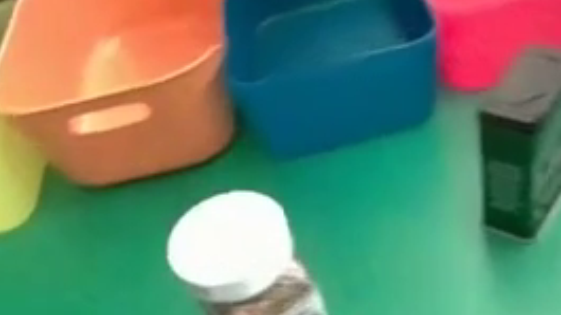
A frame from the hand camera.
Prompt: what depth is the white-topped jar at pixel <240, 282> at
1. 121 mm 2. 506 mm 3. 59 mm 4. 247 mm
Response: 4

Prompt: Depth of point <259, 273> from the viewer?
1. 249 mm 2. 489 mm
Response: 1

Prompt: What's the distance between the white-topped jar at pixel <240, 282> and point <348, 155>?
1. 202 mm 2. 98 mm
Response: 1

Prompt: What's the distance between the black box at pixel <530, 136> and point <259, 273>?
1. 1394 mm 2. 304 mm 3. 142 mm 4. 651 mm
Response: 3

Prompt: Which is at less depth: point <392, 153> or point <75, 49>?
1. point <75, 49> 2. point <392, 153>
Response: 2

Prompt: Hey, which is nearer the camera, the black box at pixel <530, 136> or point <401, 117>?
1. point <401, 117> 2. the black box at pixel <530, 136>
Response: 2

